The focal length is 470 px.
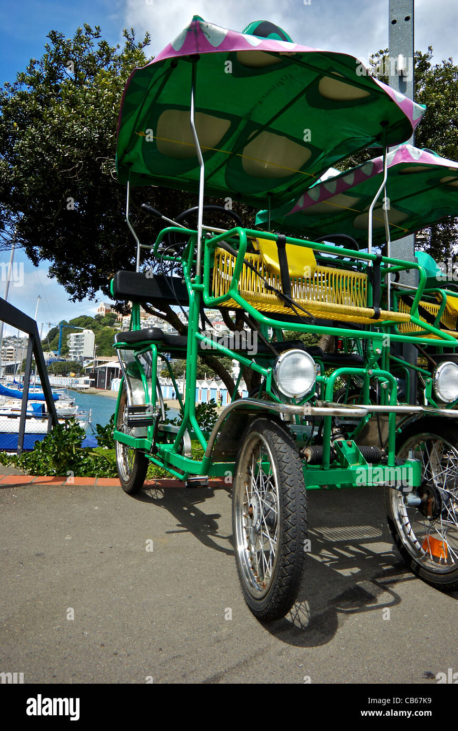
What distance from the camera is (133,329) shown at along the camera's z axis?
4.38 meters

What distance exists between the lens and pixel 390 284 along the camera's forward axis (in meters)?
3.13

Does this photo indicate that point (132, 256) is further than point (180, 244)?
Yes

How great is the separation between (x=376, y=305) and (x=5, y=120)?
766cm

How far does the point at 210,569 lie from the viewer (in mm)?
2863

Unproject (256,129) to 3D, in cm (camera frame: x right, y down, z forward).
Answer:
(24, -201, 401)

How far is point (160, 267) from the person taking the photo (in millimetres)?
4957

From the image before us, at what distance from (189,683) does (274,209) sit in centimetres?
449

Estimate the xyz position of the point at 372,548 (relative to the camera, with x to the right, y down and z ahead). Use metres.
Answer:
(1.00, 1.28, 3.29)

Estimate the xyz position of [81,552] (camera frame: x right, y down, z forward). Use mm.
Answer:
(-959, 1215, 3061)

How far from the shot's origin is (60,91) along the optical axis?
7.54 metres

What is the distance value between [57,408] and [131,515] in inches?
1243

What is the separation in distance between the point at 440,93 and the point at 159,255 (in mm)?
7647

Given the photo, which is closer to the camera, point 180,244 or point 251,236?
point 251,236

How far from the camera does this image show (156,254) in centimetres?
411

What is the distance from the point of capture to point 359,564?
299cm

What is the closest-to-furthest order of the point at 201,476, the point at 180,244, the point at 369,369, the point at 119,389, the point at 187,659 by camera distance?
1. the point at 187,659
2. the point at 369,369
3. the point at 201,476
4. the point at 180,244
5. the point at 119,389

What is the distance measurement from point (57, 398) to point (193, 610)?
35.6 metres

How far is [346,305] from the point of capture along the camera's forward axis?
2820 mm

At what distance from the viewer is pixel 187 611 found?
2.36 metres

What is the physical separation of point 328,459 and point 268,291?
1.01m

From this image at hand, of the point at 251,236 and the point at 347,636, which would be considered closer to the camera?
the point at 347,636

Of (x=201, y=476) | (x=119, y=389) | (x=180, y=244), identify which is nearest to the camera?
(x=201, y=476)
